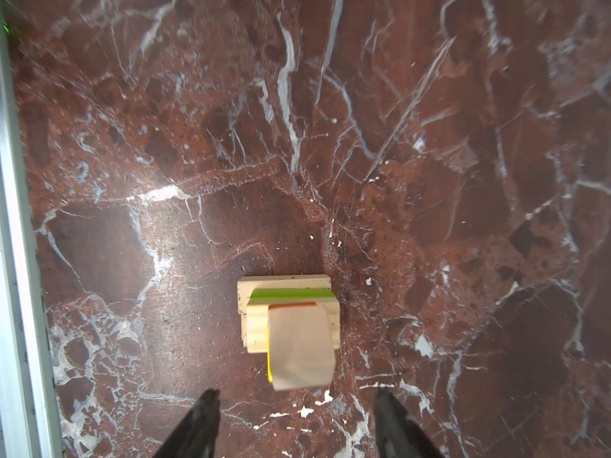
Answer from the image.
In gripper-forward terms, how far away is the pale wedge @ (300, 346) from the tips, in centimetres? Roughly is fine.
Answer: ~4 cm
